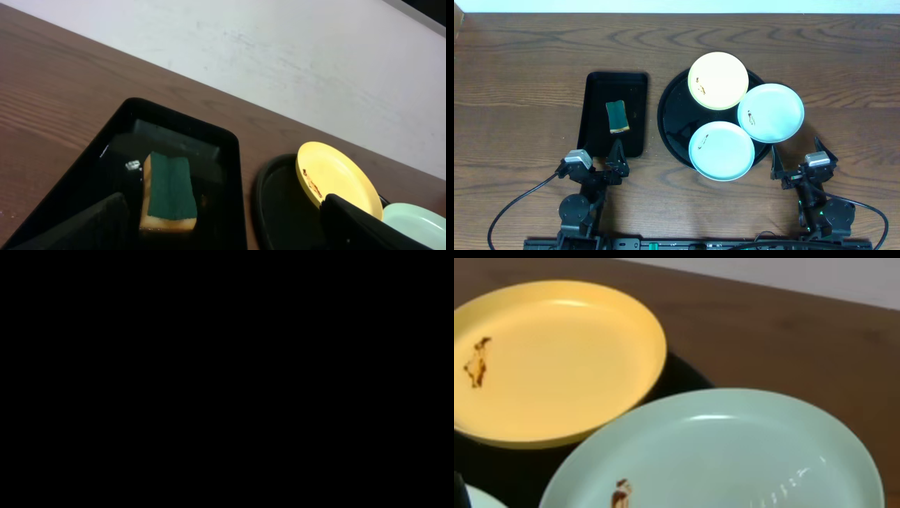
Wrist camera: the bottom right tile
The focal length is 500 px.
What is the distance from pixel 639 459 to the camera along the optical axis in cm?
31.8

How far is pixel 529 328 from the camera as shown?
42.5 cm

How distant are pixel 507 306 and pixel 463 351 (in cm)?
5.6

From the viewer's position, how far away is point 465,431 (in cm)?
32.8

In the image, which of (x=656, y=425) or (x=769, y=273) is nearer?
(x=656, y=425)

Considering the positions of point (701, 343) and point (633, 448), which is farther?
point (701, 343)

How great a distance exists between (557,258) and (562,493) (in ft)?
1.211

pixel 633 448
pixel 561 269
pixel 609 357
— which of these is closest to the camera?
pixel 633 448

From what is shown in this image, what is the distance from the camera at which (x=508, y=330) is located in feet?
1.383

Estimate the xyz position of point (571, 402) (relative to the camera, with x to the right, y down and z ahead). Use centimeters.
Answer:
(-7.4, 1.3, 36.5)

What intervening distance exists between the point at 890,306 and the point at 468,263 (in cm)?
49.1

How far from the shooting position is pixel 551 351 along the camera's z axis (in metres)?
0.407

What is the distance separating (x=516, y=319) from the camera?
0.430 metres

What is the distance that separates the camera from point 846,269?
573 millimetres

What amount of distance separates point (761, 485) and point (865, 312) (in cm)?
31.3

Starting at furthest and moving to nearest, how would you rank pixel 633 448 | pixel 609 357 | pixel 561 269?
pixel 561 269, pixel 609 357, pixel 633 448

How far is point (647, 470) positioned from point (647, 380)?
0.265 feet

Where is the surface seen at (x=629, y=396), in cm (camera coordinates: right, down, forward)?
(-3.4, 0.9, 36.6)

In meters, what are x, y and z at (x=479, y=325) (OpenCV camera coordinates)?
(-0.161, -0.048, 0.417)

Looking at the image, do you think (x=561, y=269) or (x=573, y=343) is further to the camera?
(x=561, y=269)

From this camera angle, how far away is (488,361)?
1.290 feet

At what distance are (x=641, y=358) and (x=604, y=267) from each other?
0.225m

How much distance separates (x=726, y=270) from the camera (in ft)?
1.994
